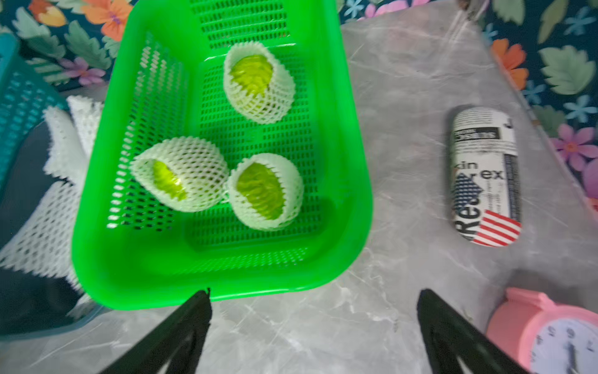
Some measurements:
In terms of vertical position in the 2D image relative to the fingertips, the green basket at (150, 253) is further up.
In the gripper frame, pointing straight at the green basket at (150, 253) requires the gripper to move down.
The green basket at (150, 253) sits 22 cm from the gripper's fingertips.
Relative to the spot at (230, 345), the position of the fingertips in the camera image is higher.
